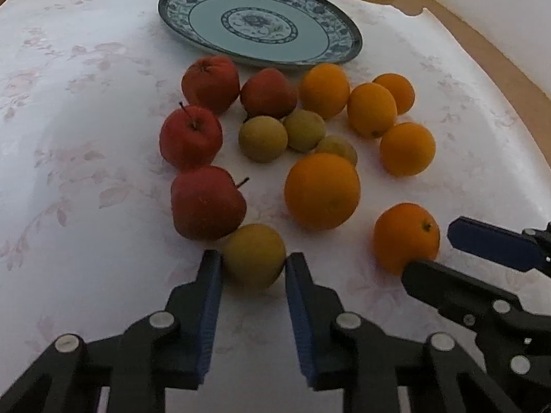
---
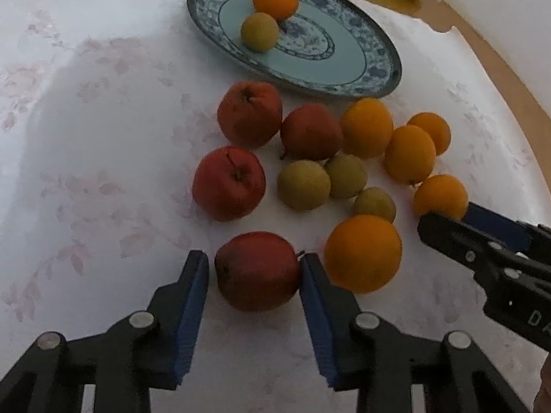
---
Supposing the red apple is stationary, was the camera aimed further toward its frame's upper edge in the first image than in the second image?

no

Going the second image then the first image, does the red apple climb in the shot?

yes

